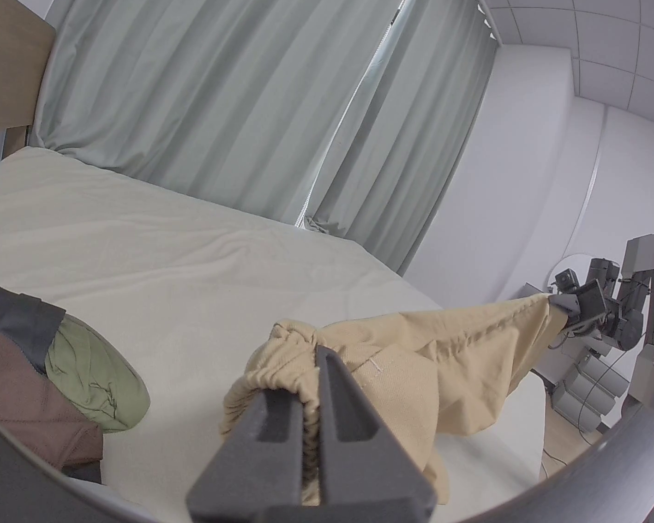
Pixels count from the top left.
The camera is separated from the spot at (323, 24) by 84.7 centimetres.
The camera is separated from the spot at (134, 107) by 65.3 centimetres.
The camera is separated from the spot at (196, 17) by 57.9 centimetres.
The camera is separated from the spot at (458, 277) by 209.9 centimetres.
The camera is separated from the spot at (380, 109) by 126.0 centimetres.
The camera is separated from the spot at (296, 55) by 87.9 centimetres.
